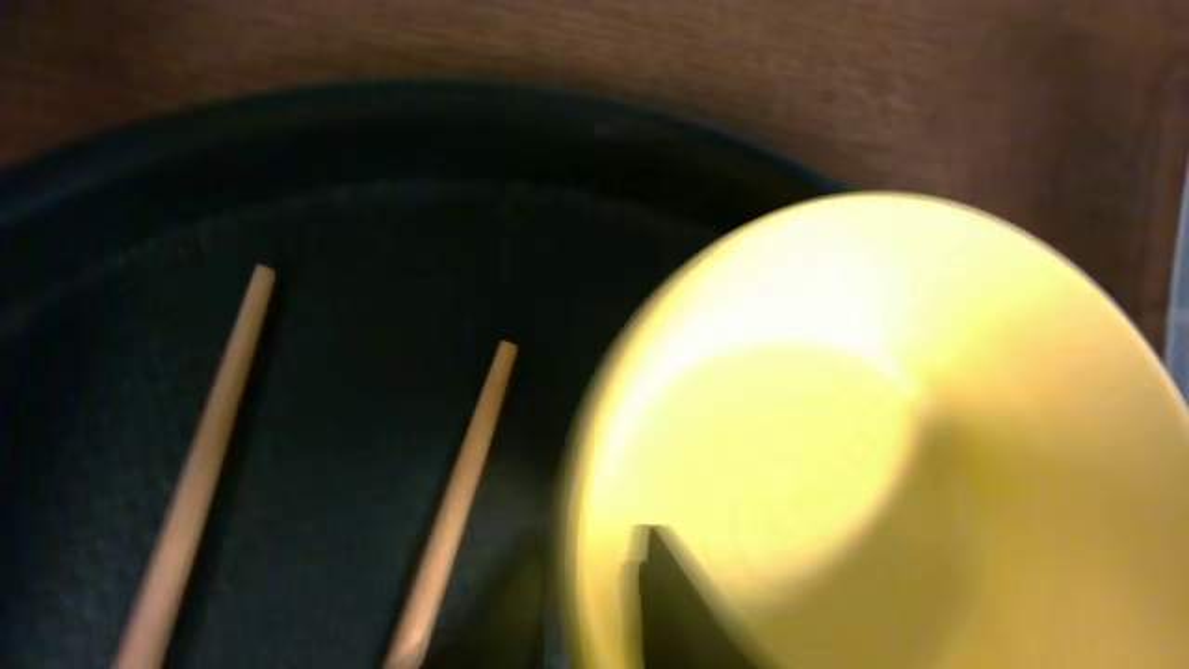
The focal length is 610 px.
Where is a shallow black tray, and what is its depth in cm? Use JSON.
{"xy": [469, 214], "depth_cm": 14.7}
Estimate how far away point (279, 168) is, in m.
0.136
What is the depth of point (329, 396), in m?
0.141
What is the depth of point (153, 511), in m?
0.135
